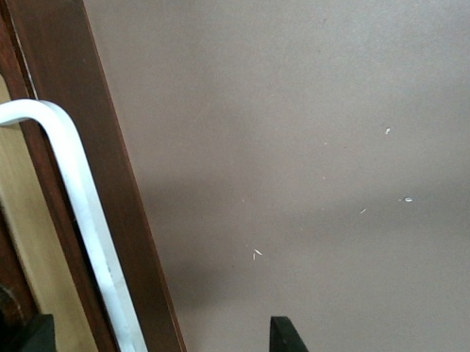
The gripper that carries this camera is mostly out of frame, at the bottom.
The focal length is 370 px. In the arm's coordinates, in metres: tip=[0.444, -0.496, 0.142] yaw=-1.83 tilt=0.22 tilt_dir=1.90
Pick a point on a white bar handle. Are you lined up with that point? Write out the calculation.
White bar handle: pixel (84, 213)
Where the gripper would land: (206, 232)
Gap right in the image ~ -0.029 m
Gap up in the image ~ 0.058 m
Image right, in the arm's axes = (cos(yaw), sin(yaw)) = (cos(-1.83), sin(-1.83)) = (-0.256, -0.967)
Image up, in the arm's axes = (-sin(yaw), cos(yaw)) = (0.967, -0.256)
Move = gap right * image right + gap up * image up = -0.029 * (-0.256, -0.967) + 0.058 * (0.967, -0.256) = (0.064, 0.013) m
Target = tip + move = (0.444, -0.496) + (0.064, 0.013) = (0.508, -0.483) m
Length of the move = sqrt(0.064**2 + 0.013**2) = 0.065 m
Lined up (within 0.02 m)? 0.065 >= 0.02, so no
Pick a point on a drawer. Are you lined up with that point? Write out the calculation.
Drawer: pixel (50, 61)
Where the gripper would land: (206, 232)
Gap right in the image ~ -0.079 m
Gap up in the image ~ 0.130 m
Image right, in the arm's axes = (cos(yaw), sin(yaw)) = (cos(-1.83), sin(-1.83)) = (-0.256, -0.967)
Image up, in the arm's axes = (-sin(yaw), cos(yaw)) = (0.967, -0.256)
Move = gap right * image right + gap up * image up = -0.079 * (-0.256, -0.967) + 0.130 * (0.967, -0.256) = (0.146, 0.043) m
Target = tip + move = (0.444, -0.496) + (0.146, 0.043) = (0.590, -0.453) m
Length of the move = sqrt(0.146**2 + 0.043**2) = 0.152 m
Lined up (within 0.02 m)? 0.152 >= 0.02, so no
